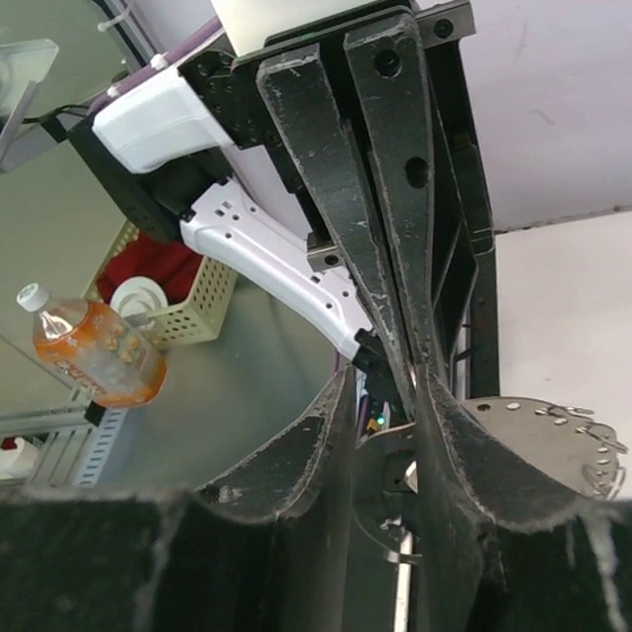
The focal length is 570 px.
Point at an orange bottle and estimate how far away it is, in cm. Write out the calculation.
Pixel: (88, 342)
Edges: (20, 291), (154, 395)
Size in pixels = sqrt((154 - 20)**2 + (395 - 291)**2) = 170 px
Real size ~ 20.0 cm
Distance = focal length * real size / size in pixels = 570 * 20.0 / 170 = 67.1 cm
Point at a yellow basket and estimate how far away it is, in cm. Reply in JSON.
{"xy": [186, 323], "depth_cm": 76.1}
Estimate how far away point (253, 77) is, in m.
0.182
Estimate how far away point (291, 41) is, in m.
0.175
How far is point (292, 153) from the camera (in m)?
0.178
